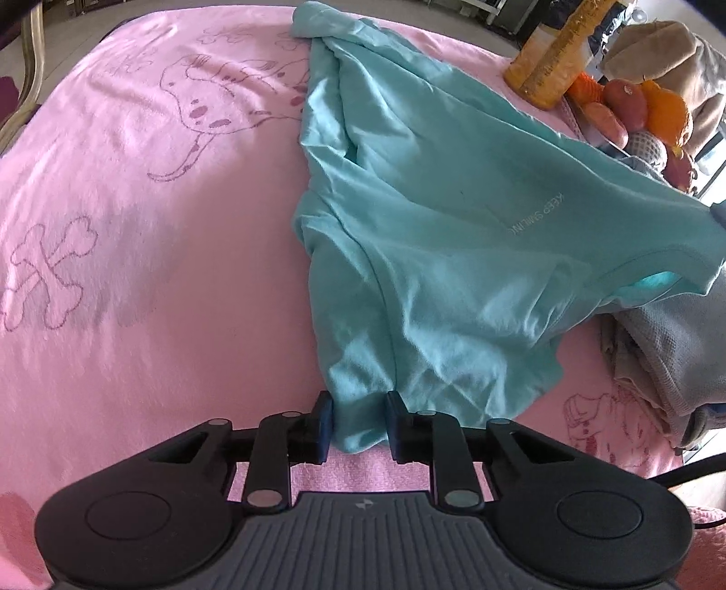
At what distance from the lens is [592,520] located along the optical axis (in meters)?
0.045

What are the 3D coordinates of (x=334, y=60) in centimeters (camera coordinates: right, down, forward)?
(-3.1, -25.6, 26.0)

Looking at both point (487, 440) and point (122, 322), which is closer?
point (487, 440)

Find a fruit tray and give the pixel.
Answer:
(635, 109)

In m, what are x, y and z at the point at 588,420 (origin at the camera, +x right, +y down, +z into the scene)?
(0.164, 0.075, 0.201)

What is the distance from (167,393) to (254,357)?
5.0cm

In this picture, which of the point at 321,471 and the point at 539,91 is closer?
the point at 321,471

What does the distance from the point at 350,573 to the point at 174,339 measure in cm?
15.3

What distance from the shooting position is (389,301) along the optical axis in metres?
0.161

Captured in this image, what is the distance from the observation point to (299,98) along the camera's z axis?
9.11 inches

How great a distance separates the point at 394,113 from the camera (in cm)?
23.3

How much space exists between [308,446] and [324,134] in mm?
209

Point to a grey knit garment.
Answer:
(672, 345)

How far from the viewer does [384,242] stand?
179 mm

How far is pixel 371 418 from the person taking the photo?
0.148 m

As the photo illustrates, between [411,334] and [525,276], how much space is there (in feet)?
0.271

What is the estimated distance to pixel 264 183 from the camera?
197mm

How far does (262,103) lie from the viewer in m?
0.223

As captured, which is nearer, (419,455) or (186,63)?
(419,455)
